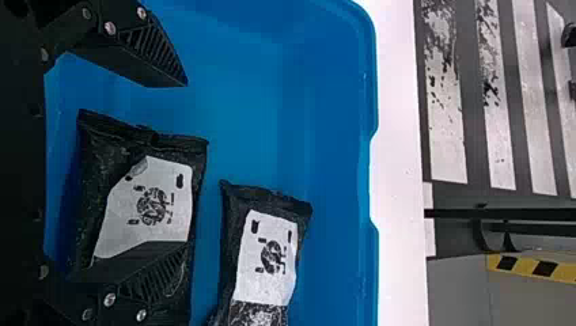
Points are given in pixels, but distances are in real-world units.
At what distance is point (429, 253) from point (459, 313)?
43.2 centimetres

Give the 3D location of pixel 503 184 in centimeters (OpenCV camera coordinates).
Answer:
(160.0, 16.8, 221.4)

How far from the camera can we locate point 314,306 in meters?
0.264

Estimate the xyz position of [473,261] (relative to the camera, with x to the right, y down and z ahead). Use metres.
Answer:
(1.144, 0.629, 1.844)

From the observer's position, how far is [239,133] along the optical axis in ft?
0.888

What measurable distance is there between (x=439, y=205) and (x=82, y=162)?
185.3 cm

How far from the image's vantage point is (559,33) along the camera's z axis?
349.0cm

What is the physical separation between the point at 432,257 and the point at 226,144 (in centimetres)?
169.9

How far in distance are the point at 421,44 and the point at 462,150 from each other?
0.747 meters

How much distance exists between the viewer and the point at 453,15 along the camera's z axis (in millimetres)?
2142

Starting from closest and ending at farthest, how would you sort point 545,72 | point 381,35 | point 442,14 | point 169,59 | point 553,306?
point 169,59, point 381,35, point 553,306, point 442,14, point 545,72

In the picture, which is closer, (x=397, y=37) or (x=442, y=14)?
(x=397, y=37)

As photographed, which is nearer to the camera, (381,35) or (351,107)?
(351,107)

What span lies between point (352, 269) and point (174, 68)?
0.656 feet

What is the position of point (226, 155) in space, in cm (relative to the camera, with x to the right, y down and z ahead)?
(-5.8, -0.6, 26.0)

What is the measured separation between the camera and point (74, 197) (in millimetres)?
192

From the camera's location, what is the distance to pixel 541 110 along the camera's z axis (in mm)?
2867

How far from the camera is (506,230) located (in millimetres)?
2041

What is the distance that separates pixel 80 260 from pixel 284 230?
0.453 feet

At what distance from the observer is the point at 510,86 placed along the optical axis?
2.537 metres

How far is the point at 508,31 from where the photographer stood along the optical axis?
8.809 feet

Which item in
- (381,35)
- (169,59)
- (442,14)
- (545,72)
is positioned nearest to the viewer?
(169,59)

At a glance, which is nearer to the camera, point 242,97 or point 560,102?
point 242,97
